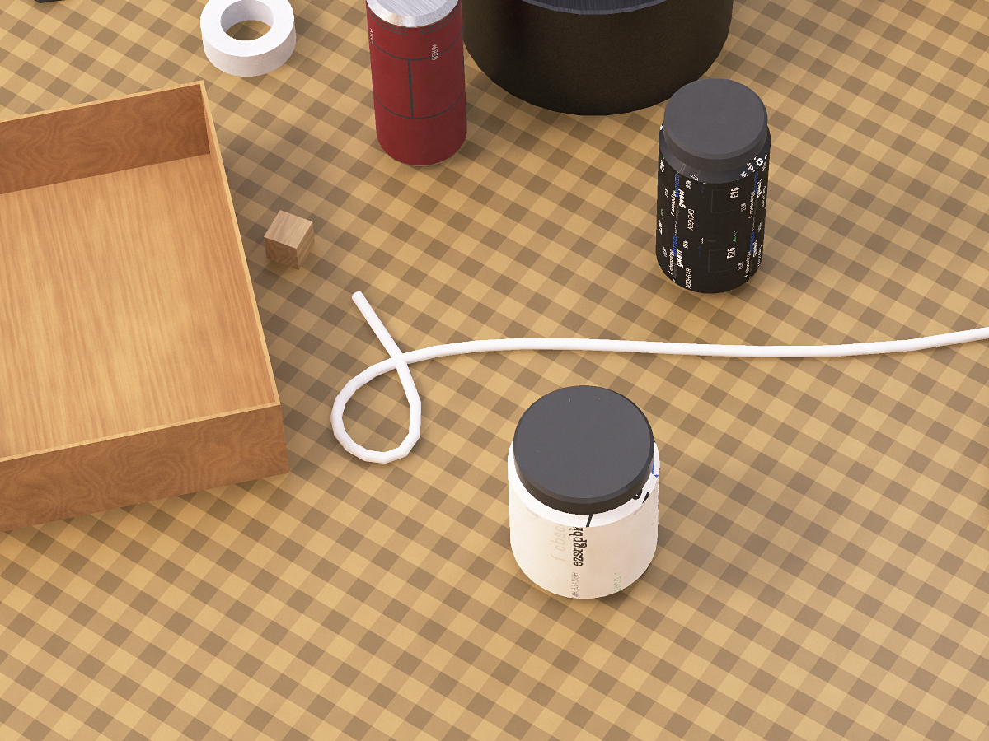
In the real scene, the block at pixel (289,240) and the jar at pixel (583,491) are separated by 0.28 metres, point to point.
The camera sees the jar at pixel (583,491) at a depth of 1.76 metres.
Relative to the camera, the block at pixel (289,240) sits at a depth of 1.95 metres.
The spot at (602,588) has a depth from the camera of 1.82 metres.
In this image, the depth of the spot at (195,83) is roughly 1.96 metres.
